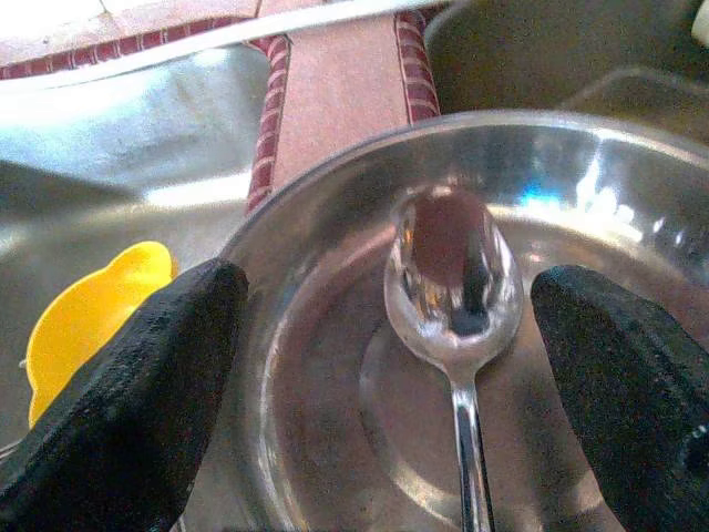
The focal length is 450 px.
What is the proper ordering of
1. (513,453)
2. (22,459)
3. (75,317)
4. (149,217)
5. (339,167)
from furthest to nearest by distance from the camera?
(149,217) → (75,317) → (339,167) → (513,453) → (22,459)

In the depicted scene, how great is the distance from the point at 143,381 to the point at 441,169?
12.2 centimetres

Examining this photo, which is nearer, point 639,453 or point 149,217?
point 639,453

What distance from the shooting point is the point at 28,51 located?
0.353m

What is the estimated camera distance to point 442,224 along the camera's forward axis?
0.137m

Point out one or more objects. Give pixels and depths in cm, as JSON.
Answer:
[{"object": "spoon", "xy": [453, 299], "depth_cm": 12.7}]

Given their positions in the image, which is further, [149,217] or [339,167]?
[149,217]

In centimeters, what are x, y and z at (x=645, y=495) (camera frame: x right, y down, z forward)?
(4.2, 3.4, 6.4)

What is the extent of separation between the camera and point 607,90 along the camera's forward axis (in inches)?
12.38

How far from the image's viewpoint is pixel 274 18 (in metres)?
0.275

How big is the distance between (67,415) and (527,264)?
13.3cm

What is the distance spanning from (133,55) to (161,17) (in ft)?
0.173

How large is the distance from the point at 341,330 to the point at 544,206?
81 millimetres

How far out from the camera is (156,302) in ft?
0.254

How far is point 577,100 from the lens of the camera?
0.319 m

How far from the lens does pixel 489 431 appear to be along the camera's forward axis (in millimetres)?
123

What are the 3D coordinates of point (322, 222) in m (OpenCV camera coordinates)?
(-0.010, -0.014, 0.149)

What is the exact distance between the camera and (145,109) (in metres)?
0.340
